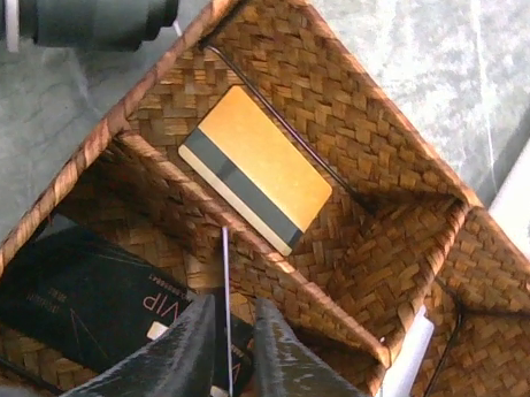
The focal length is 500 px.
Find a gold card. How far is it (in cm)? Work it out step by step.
Location: (258, 166)
Edge pixels: (205, 117), (312, 220)
Size in the image = √((312 - 205)² + (220 - 117)²) = 149 px
Actual size ≈ 8.5 cm
Depth = focal length · actual size / size in the image = 500 · 8.5 / 149 = 28.5 cm
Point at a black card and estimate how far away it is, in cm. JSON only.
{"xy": [79, 304], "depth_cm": 22.9}
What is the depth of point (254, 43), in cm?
24.4
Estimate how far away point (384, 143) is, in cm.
25.2
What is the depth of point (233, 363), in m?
0.27
